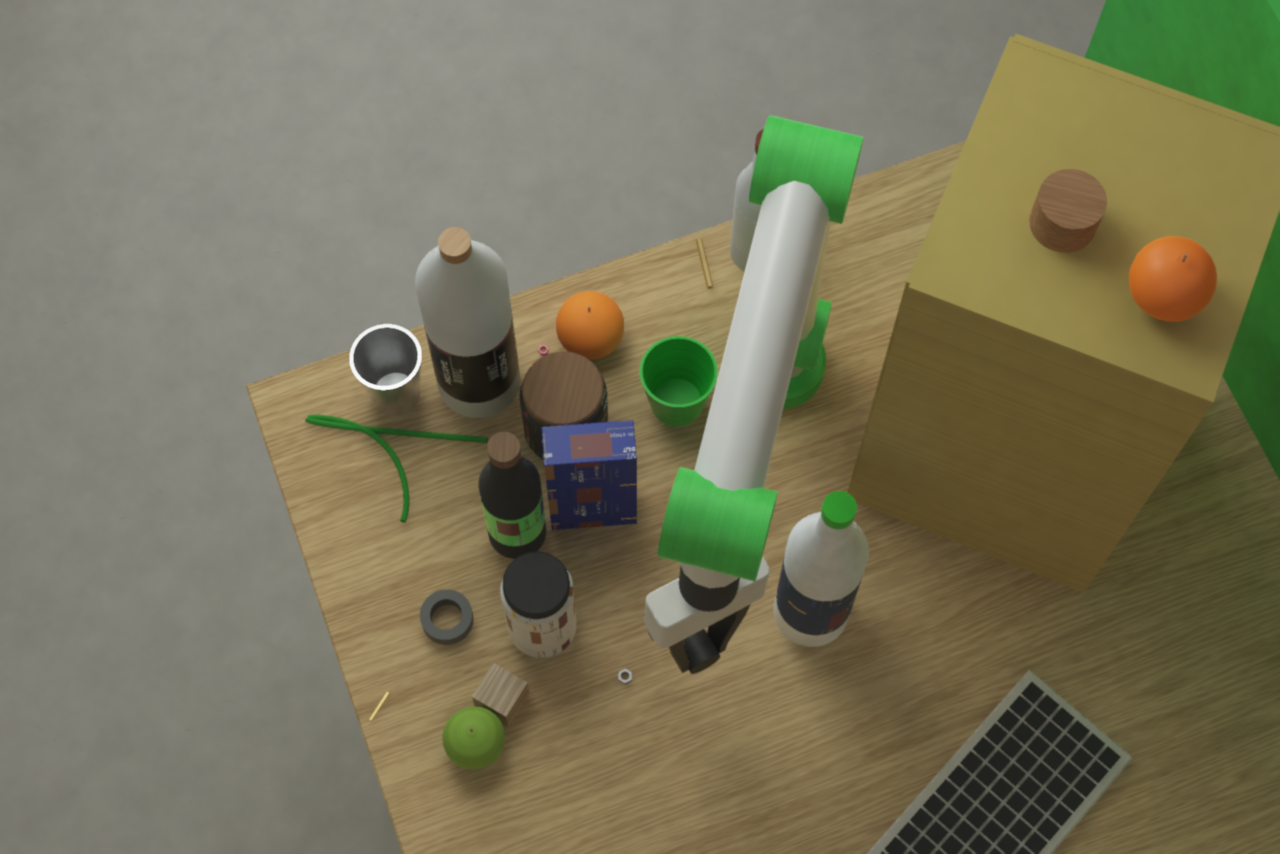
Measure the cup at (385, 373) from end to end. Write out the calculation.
Actual size ≈ 9.2 cm
Opposite edges: (385, 325), (385, 413)
Apparent size = 413 − 325 = 88 px
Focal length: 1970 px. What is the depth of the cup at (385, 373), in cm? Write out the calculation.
Distance = focal length × actual size / apparent size = 1970 × 9.2 / 88 = 206.0 cm
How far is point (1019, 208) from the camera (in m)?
1.621
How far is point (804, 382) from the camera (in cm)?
205.5
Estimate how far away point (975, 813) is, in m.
1.899
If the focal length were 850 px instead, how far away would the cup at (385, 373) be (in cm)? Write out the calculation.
Distance = focal length × actual size / apparent size = 850 × 9.2 / 88 = 88.9 cm
